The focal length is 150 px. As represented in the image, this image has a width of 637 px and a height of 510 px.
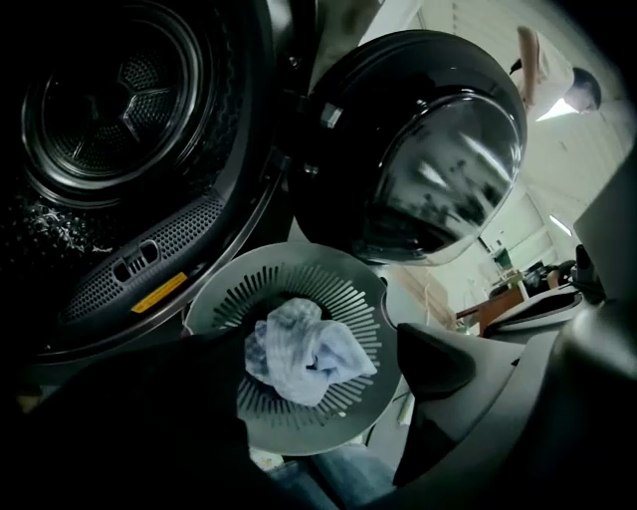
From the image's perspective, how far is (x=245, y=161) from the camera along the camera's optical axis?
150mm

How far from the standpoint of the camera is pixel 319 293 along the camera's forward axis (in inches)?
16.77

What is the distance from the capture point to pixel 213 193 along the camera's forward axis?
19.5cm

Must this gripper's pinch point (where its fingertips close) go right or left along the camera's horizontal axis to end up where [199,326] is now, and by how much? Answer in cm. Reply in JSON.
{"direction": "left", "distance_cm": 19.0}

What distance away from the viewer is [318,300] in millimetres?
451

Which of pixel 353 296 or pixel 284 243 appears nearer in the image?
pixel 284 243

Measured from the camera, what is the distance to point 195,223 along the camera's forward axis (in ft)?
0.59

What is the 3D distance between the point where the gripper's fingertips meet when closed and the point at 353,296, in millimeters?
257

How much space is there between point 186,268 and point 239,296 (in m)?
0.13

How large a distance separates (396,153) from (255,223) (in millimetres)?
216

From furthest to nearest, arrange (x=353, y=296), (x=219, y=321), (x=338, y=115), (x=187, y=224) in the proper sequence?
1. (x=353, y=296)
2. (x=219, y=321)
3. (x=187, y=224)
4. (x=338, y=115)

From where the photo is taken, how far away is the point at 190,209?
0.586 ft

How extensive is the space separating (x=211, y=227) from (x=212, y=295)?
104mm

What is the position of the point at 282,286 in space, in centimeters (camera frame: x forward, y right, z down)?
(41.8, -11.2, 9.1)

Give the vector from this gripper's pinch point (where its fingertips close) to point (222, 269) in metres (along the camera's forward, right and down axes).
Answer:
(0.087, -0.153, -0.032)

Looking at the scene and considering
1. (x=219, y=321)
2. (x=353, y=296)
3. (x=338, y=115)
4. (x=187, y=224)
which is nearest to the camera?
(x=338, y=115)

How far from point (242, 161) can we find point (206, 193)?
10.2cm

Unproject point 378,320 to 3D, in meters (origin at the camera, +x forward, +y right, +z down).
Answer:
(0.303, 0.125, 0.144)

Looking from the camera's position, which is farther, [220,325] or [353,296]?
[353,296]

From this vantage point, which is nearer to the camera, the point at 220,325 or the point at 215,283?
the point at 215,283

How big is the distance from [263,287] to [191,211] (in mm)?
237

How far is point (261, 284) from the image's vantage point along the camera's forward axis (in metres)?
0.34

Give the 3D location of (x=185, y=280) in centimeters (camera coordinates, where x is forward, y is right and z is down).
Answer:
(19.1, -21.7, 4.1)

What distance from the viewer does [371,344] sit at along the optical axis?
298mm

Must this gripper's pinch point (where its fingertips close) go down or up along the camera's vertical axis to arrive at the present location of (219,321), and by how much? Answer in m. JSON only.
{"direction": "down", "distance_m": 0.074}

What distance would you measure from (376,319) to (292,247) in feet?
0.78

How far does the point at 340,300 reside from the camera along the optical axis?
390mm
